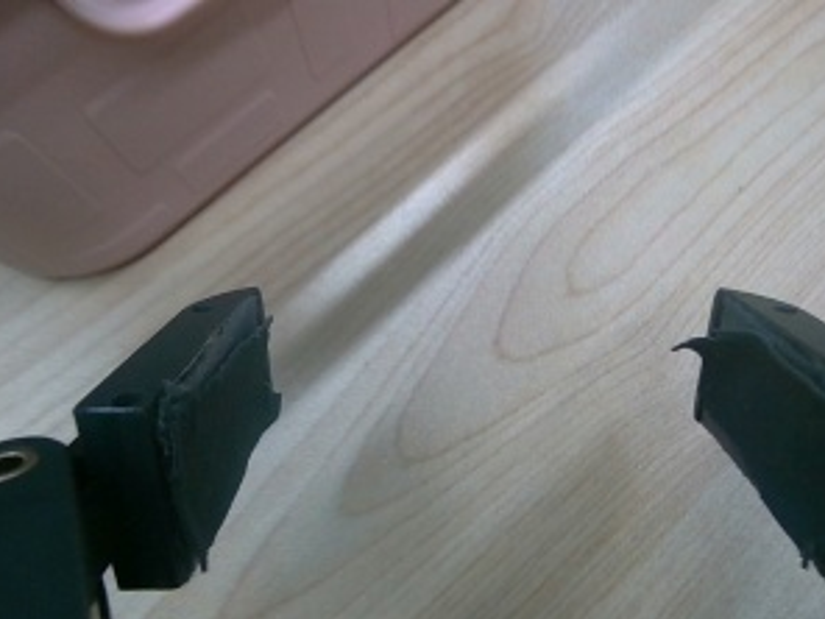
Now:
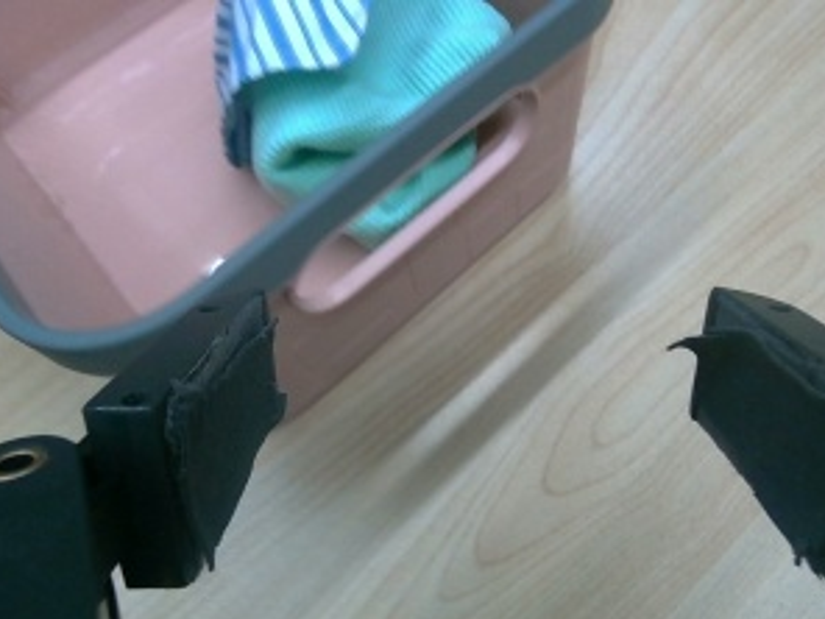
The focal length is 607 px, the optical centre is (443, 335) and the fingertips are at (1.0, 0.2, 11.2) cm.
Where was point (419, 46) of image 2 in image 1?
out of view
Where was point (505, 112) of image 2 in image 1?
out of view
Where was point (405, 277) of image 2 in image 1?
[288, 28]
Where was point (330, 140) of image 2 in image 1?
out of view
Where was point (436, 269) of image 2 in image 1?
[340, 38]
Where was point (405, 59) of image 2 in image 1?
out of view
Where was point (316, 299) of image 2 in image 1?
[114, 9]
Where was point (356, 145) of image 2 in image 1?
out of view
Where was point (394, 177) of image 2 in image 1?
out of view
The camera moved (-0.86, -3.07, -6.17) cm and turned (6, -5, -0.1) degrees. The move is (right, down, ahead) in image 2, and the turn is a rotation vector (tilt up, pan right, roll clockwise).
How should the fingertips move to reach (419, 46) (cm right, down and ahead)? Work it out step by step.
Same point in image 1: out of view, so can't triangulate
Estimated depth ≈ 20.0 cm
Right of the camera = (x − centre x) × depth / focal length = (419 − 443) × 20.0 / 607 = -0.8 cm
Down from the camera = (y − centre y) × depth / focal length = (46 − 335) × 20.0 / 607 = -9.5 cm
Offset = (right, down, depth) − fingertips = (-0.8, -9.5, 20.0) − (1.0, 0.2, 11.2) = (-1.8, -9.7, 8.8) cm
If I closed now, would that point be between the fingertips? no
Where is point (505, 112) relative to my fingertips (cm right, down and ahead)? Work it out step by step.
Same point in image 1: out of view, so can't triangulate
Estimated depth ≈ 17.5 cm
Right of the camera = (x − centre x) × depth / focal length = (505 − 443) × 17.5 / 607 = 1.8 cm
Down from the camera = (y − centre y) × depth / focal length = (112 − 335) × 17.5 / 607 = -6.4 cm
Offset = (right, down, depth) − fingertips = (1.8, -6.4, 17.5) − (1.0, 0.2, 11.2) = (0.8, -6.6, 6.3) cm
If I closed now, would that point be between the fingertips? no
